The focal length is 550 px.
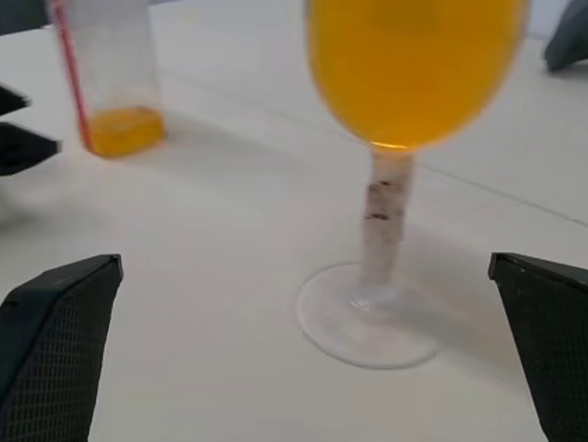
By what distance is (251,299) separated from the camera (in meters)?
0.254

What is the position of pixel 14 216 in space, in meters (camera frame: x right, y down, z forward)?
(-0.157, -0.002, 0.296)

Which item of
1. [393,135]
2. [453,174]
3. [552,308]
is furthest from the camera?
[453,174]

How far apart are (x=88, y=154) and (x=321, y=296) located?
209mm

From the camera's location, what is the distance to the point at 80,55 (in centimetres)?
32.2

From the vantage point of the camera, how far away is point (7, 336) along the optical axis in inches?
2.50

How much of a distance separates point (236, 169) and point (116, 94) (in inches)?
3.62

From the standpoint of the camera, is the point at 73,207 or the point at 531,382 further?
the point at 73,207

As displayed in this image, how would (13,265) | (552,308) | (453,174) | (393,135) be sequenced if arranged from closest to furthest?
1. (552,308)
2. (393,135)
3. (13,265)
4. (453,174)

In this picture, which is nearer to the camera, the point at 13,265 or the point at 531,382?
the point at 531,382

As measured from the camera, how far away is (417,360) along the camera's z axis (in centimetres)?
22.9

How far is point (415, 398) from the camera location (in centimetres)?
21.4

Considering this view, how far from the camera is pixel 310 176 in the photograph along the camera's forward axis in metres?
0.359

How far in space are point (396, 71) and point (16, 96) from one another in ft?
0.919

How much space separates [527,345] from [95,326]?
2.79 inches

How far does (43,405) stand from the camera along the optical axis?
6.4 centimetres

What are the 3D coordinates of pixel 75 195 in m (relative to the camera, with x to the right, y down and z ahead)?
(-0.131, -0.015, 0.322)

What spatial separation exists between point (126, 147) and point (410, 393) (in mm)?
251

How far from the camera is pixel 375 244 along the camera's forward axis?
21.2 cm

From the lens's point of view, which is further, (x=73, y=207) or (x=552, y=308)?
(x=73, y=207)

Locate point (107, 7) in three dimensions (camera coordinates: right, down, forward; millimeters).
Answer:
(-109, -125, 313)

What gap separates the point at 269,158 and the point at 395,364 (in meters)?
0.191

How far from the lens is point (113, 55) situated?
33.3 centimetres
